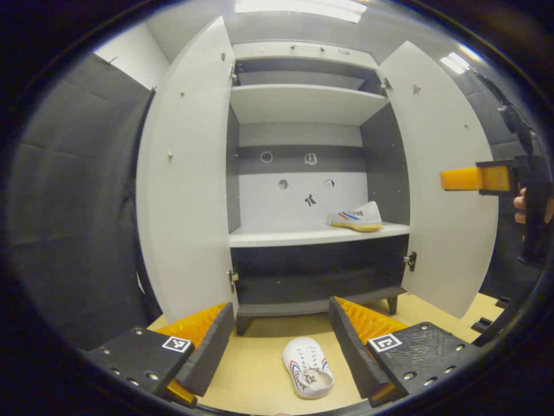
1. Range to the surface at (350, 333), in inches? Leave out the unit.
3.1
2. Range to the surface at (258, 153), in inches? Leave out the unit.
25.7
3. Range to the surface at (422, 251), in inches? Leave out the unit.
14.1
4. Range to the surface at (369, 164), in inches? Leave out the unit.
24.5
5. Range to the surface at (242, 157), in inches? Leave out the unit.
25.8
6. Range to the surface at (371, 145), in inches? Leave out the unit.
23.0
